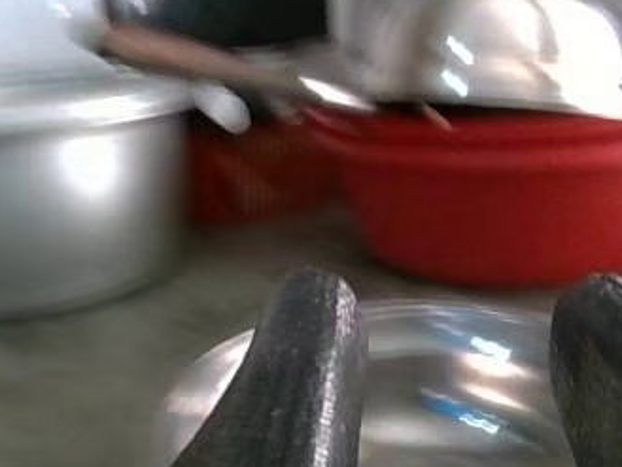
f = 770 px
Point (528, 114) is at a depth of 43 cm.
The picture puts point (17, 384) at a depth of 38 cm.
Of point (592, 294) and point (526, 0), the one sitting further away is point (526, 0).
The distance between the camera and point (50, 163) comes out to 43 cm.
